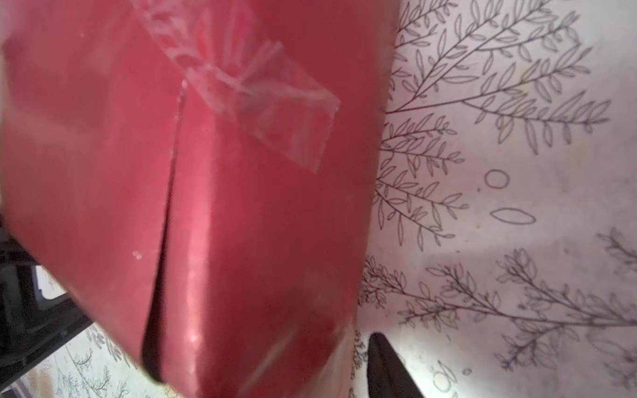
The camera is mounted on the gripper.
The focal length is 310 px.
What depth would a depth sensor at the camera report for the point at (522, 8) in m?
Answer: 0.091
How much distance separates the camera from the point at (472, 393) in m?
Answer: 0.109
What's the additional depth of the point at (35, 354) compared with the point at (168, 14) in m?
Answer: 0.092
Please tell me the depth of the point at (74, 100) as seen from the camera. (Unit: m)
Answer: 0.078
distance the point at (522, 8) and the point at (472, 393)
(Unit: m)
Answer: 0.115
